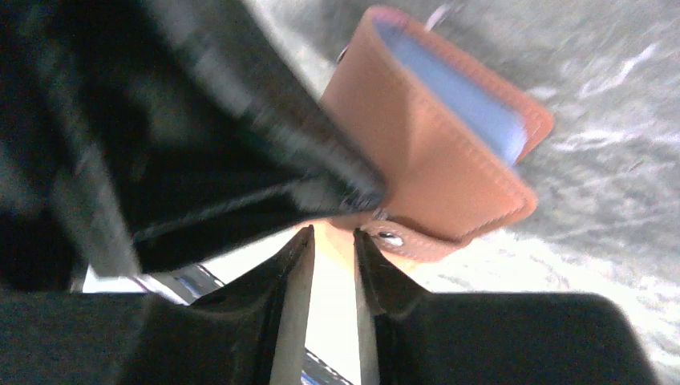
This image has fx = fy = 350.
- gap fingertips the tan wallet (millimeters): 58
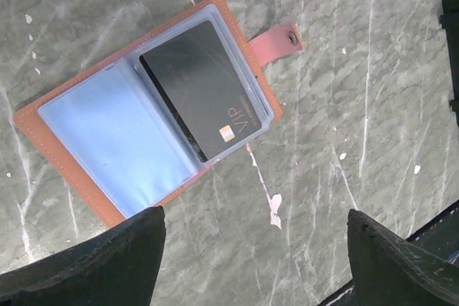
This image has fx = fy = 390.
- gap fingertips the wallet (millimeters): 144
